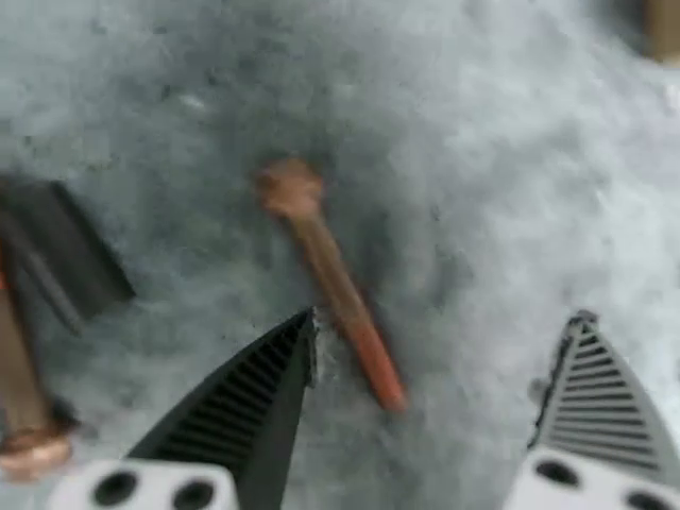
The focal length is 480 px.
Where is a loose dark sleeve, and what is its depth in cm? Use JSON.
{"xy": [58, 255], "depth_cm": 11.0}
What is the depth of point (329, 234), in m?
0.129
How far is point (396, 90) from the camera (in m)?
0.132
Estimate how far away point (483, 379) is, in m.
0.143
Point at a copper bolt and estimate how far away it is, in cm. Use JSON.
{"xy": [329, 282], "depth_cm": 12.7}
